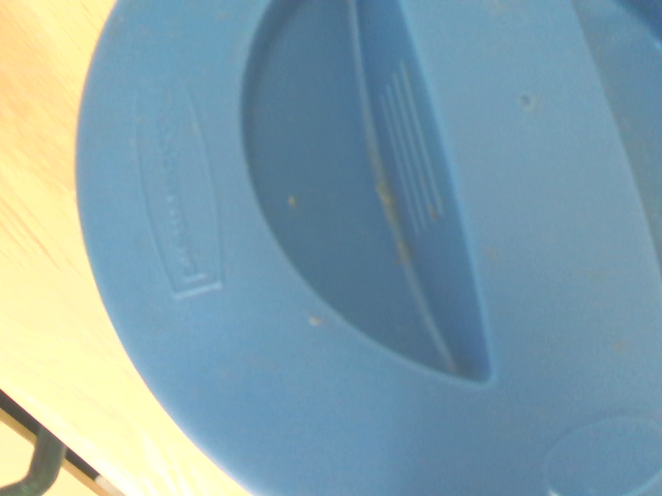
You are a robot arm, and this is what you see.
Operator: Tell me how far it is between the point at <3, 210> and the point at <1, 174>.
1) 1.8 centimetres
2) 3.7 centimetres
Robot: 1) 1.8 centimetres
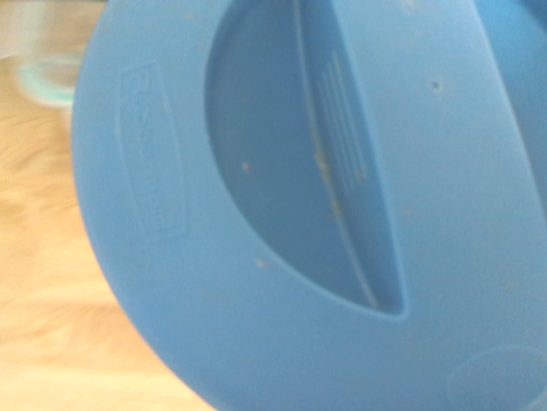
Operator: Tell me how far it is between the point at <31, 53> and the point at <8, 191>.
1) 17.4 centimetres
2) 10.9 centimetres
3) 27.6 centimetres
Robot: 2) 10.9 centimetres
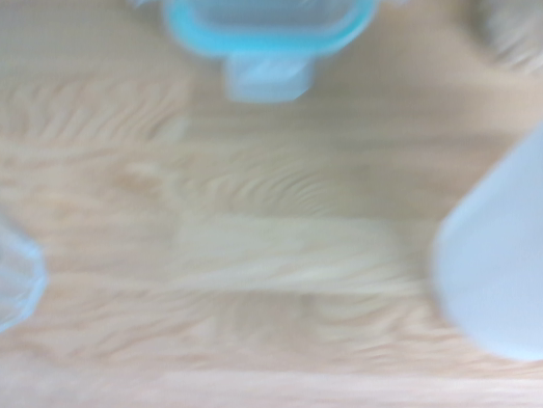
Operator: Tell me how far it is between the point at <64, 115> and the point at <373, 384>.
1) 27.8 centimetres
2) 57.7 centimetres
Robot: 1) 27.8 centimetres
